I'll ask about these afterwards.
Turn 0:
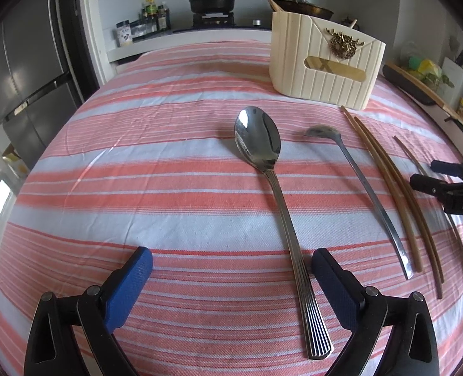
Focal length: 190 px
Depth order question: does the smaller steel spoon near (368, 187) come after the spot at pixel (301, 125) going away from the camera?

No

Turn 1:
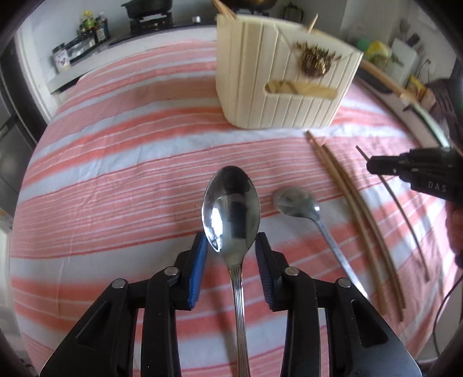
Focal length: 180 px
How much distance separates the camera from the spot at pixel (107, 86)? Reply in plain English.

The spot at pixel (107, 86) sits 261 mm from the camera.

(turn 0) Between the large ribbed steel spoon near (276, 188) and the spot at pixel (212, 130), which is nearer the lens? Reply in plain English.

In the comparison between the spot at pixel (212, 130) and the large ribbed steel spoon near (276, 188), the closer to the camera is the large ribbed steel spoon near (276, 188).

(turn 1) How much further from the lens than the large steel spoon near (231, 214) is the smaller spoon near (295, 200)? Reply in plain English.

Taking the large steel spoon near (231, 214) as the reference, the smaller spoon near (295, 200) is farther away by 31 mm.

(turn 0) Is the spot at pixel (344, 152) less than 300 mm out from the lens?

Yes

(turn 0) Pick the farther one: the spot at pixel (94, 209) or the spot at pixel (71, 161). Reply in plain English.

Looking at the spot at pixel (94, 209) and the spot at pixel (71, 161), the one further back is the spot at pixel (71, 161).

